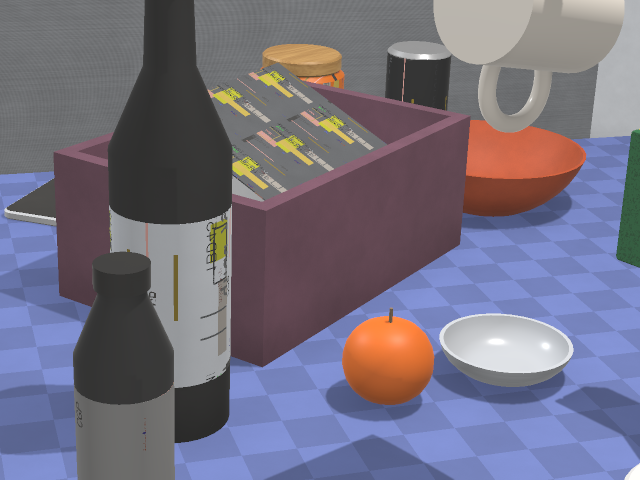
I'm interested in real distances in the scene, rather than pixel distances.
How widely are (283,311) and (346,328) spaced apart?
0.252 feet

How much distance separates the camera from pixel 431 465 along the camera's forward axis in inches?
32.02

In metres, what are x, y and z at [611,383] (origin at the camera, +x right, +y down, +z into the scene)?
(0.208, 0.103, 0.925)

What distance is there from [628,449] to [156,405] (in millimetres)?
333

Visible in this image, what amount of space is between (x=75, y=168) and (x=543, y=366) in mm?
377

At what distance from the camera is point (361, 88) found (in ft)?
5.622

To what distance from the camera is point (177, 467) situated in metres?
0.800

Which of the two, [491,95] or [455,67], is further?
[455,67]

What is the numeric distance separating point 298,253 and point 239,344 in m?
0.078

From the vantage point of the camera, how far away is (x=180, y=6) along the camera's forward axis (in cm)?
74.8

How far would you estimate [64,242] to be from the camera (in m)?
1.007

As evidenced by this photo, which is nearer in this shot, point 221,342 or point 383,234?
point 221,342

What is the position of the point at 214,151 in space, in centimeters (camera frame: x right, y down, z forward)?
(-6.3, -5.3, 77.1)

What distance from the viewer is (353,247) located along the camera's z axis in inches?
39.29

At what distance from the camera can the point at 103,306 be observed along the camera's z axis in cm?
66.3

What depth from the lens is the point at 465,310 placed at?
1031 millimetres

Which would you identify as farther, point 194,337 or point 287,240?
point 287,240
